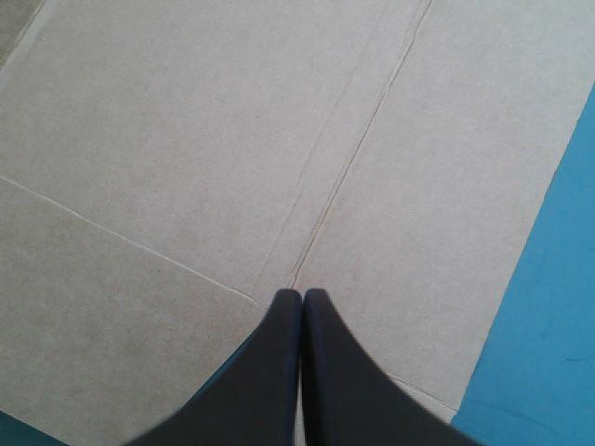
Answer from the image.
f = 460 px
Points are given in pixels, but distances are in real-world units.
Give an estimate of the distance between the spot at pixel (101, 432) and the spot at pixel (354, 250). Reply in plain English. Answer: The 3D distance between the spot at pixel (101, 432) and the spot at pixel (354, 250) comes to 15.0 centimetres.
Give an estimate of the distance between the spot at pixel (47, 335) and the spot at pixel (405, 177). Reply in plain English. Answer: The 3D distance between the spot at pixel (47, 335) and the spot at pixel (405, 177) comes to 19.6 centimetres.
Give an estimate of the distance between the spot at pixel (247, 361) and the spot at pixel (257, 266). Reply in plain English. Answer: The 3D distance between the spot at pixel (247, 361) and the spot at pixel (257, 266) comes to 15.1 centimetres.
